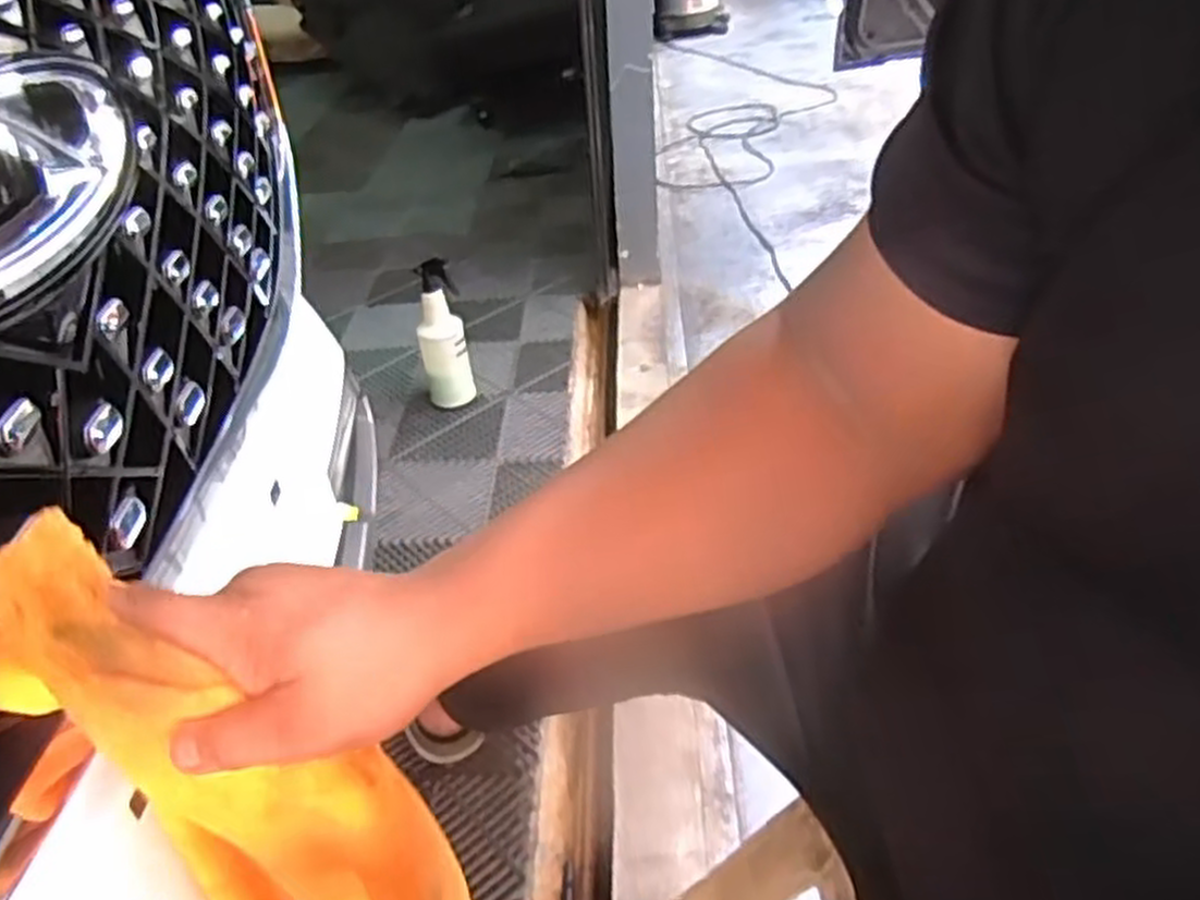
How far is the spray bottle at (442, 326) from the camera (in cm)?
160.9
